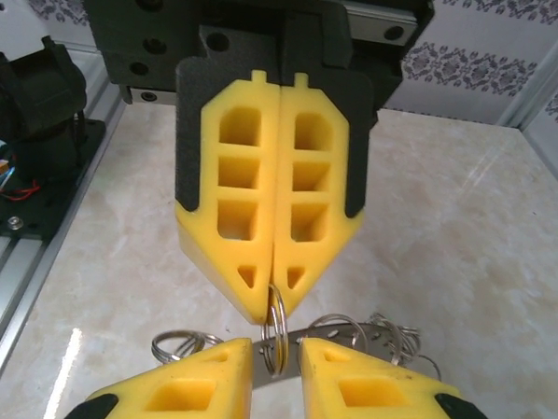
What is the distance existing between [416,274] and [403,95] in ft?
1.413

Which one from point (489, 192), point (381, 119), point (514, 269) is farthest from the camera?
point (381, 119)

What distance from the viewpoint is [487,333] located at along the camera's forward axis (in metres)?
0.388

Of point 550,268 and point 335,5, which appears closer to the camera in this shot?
point 335,5

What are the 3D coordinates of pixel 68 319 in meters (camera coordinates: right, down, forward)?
(-0.188, 0.098, 0.321)

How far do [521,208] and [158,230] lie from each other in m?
0.514

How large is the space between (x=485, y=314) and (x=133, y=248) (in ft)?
1.279

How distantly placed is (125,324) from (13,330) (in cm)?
9.1

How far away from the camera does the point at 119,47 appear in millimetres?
109

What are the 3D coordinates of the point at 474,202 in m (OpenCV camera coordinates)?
(0.284, -0.009, 0.533)

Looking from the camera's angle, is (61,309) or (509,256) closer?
(61,309)

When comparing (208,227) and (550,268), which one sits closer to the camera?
(208,227)

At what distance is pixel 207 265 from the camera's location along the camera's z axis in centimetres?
9.8

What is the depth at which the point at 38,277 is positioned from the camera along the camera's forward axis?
34.4 centimetres

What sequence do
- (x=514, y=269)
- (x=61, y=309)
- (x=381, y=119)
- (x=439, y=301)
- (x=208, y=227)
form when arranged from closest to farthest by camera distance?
(x=208, y=227) → (x=61, y=309) → (x=439, y=301) → (x=514, y=269) → (x=381, y=119)

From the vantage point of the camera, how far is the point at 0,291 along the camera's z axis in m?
0.327

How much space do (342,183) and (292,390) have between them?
0.269 meters

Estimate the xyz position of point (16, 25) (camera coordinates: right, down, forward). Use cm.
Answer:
(-22.4, -15.6, 31.2)

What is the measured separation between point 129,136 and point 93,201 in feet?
0.404

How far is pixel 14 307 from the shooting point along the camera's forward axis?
322 millimetres

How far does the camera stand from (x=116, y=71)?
0.120 meters

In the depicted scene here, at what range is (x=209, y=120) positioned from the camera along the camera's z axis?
0.094 metres

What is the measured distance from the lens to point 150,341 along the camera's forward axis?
1.053ft
